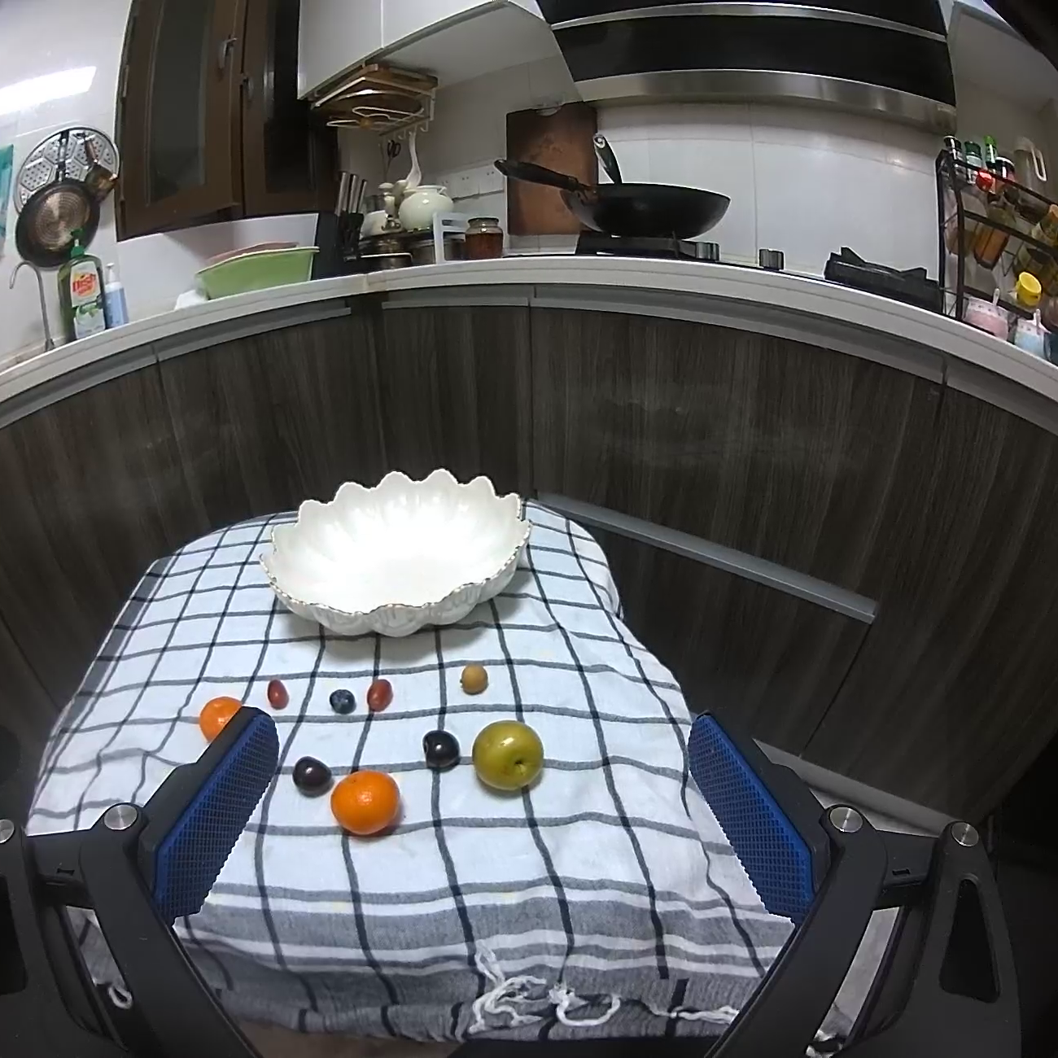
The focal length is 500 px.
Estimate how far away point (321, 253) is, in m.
1.12
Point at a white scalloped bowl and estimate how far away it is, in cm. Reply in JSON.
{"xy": [399, 554], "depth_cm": 59.1}
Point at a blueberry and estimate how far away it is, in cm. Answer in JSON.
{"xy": [341, 701], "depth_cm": 38.7}
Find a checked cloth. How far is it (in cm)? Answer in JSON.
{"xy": [557, 854], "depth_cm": 26.8}
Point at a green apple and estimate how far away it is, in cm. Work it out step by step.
Location: (509, 754)
Edges: (472, 756), (544, 756)
Apparent size = 544 - 472 = 72 px
Real size ~ 4.7 cm
Distance = focal length * real size / apparent size = 500 * 4.7 / 72 = 32.6 cm
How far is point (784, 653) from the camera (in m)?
0.66
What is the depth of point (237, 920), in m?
0.23
